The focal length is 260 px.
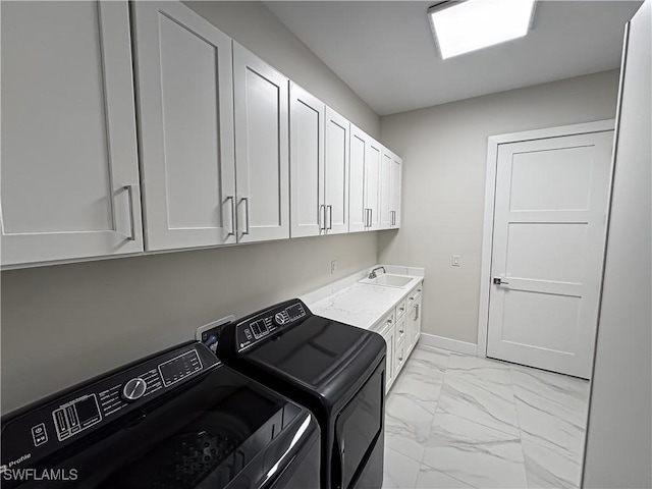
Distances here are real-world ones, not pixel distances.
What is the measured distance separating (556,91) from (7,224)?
3794 millimetres

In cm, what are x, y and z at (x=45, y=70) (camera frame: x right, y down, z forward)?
(-63, -39, 60)

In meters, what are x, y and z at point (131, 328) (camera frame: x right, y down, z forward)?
(-0.79, 0.34, 1.08)

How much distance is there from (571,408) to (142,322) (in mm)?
3229

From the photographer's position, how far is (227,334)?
1.22 metres

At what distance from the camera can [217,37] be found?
983 mm

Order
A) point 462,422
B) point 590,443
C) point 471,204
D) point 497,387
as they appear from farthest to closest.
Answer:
point 471,204
point 497,387
point 462,422
point 590,443

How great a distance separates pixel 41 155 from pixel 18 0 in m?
0.32

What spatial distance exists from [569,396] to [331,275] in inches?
94.6

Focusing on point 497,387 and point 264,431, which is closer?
point 264,431

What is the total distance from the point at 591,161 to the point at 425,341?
98.2 inches

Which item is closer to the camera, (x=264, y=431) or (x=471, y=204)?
(x=264, y=431)

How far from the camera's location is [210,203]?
989mm

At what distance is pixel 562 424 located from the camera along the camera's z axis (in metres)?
2.05

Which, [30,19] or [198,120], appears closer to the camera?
[30,19]

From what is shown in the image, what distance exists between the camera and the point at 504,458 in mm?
1752

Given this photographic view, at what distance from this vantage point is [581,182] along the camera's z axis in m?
2.50

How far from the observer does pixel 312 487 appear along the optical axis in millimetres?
839

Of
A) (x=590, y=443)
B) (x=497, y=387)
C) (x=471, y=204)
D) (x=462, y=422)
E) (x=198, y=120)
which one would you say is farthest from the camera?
(x=471, y=204)

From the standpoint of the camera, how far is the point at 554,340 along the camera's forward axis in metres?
2.71

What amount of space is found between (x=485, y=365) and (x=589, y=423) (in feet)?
6.30

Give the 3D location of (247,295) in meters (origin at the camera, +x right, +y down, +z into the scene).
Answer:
(-0.48, 0.31, 1.60)

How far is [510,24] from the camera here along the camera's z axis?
1.80 m
